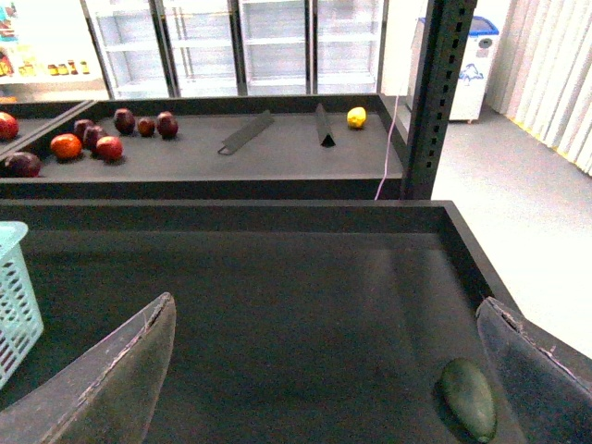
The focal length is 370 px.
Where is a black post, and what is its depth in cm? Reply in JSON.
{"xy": [449, 18], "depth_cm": 58.8}
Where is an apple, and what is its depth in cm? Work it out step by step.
Location: (124, 117)
Opposite edges: (124, 108), (124, 134)
Size in pixels = 134 - 108 = 26 px
Actual size: about 8.9 cm
Distance = focal length * actual size / size in pixels = 370 * 8.9 / 26 = 126.7 cm
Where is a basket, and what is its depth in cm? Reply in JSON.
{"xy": [21, 324], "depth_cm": 52.3}
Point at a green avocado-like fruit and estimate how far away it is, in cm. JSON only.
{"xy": [475, 402], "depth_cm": 44.0}
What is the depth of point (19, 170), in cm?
101.5
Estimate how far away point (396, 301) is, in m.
0.639
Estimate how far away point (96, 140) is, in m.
1.145
